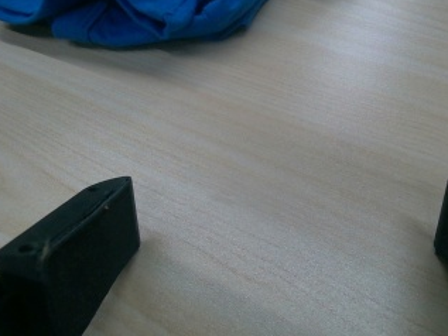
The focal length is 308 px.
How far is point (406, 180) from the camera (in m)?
0.11
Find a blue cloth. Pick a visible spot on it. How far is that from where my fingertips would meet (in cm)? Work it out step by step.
Where the fingertips would meet: pixel (281, 184), depth ~ 11.2 cm
Blue cloth: pixel (127, 17), depth ~ 14.6 cm
Ahead = object depth - fingertip depth = 14.6 - 11.2 = 3.4 cm
Right of the fingertips ~ -7.0 cm
Down from the fingertips ~ -7.8 cm
Total distance = sqrt(ahead**2 + right**2 + down**2) = sqrt(3.4**2 + (-7.0)**2 + (-7.8)**2) = 11.0 cm
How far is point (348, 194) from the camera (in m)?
0.11
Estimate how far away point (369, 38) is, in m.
0.16
